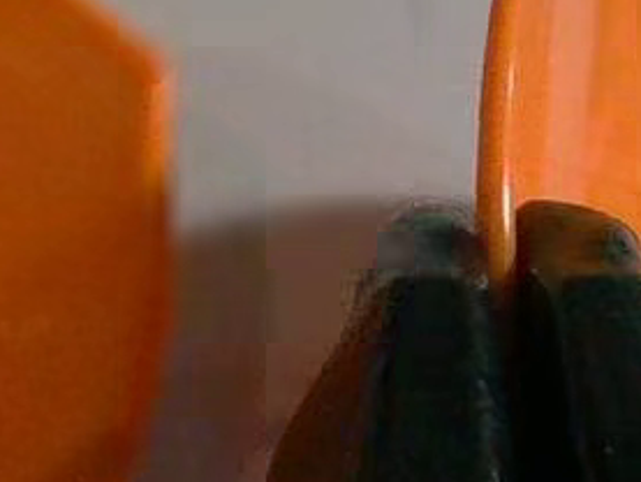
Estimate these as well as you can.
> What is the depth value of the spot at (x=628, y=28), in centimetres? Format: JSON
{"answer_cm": 16.5}
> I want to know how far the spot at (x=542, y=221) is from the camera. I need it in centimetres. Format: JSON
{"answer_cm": 8.9}
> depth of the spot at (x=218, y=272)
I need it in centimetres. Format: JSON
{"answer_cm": 21.3}
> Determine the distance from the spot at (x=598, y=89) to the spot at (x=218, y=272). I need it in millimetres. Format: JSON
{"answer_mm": 95}
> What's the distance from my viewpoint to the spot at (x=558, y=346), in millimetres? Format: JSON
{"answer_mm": 71}
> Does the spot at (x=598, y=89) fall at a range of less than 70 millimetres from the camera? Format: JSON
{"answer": false}
